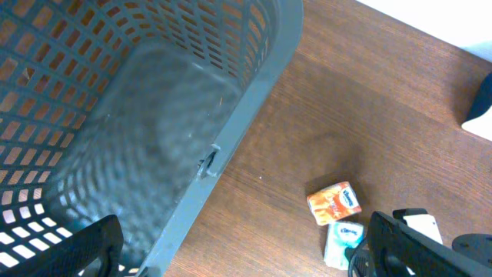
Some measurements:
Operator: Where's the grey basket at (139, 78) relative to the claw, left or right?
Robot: Left.
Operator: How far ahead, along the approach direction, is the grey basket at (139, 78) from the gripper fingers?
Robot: Around 383mm forward.
